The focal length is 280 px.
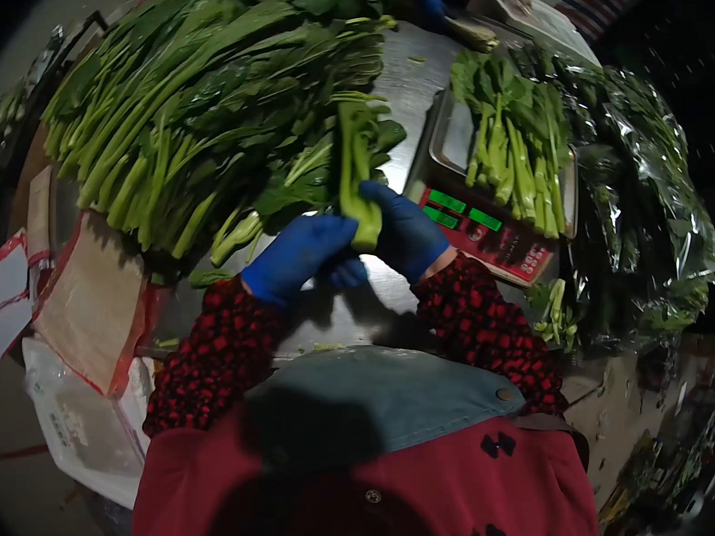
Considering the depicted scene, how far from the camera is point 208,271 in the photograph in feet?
1.414

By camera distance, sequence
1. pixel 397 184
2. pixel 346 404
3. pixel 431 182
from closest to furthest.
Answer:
pixel 346 404
pixel 431 182
pixel 397 184

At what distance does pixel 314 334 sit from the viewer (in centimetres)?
46.7

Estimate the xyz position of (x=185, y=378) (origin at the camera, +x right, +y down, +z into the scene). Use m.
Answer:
(-0.188, 0.117, 0.243)

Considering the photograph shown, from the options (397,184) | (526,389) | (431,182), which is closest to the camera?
(526,389)

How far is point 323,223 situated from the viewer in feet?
0.892

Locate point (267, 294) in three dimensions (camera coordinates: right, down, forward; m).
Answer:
(-0.085, 0.024, 0.254)

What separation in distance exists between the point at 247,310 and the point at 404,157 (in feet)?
1.370

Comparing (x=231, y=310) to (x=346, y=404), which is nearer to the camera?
(x=346, y=404)

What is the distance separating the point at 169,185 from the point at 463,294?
1.236 feet

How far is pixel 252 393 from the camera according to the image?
0.754ft

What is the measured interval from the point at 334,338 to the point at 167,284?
13.15 inches

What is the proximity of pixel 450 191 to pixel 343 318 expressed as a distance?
0.930 ft

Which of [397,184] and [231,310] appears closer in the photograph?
[231,310]

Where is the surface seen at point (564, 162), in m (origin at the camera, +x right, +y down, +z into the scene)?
(0.446, -0.239, 0.449)

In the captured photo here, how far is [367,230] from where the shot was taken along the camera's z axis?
0.861 ft

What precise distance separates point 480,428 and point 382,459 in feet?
0.288

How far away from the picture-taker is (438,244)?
27.0 cm

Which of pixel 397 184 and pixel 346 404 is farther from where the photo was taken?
pixel 397 184

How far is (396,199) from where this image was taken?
0.264 metres

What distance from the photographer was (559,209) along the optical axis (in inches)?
15.18

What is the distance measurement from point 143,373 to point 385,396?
502 mm

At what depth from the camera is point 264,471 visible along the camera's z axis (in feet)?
0.494
